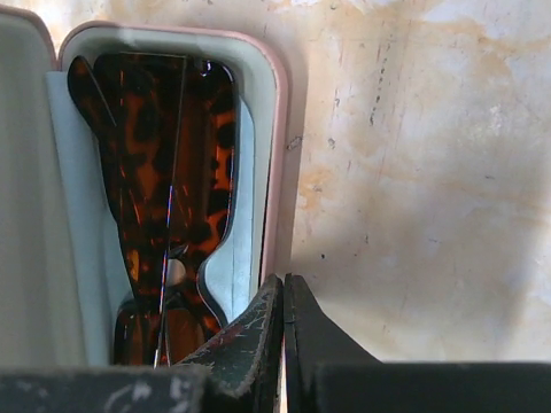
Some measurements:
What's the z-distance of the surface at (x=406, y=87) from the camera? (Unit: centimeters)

11.7 cm

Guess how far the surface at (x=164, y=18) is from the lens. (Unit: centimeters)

16.1 cm

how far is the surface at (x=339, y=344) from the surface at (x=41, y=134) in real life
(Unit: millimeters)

115 mm

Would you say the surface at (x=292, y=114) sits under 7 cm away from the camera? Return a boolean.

False

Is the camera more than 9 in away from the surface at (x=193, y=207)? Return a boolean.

False

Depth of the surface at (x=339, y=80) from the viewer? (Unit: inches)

5.0 in

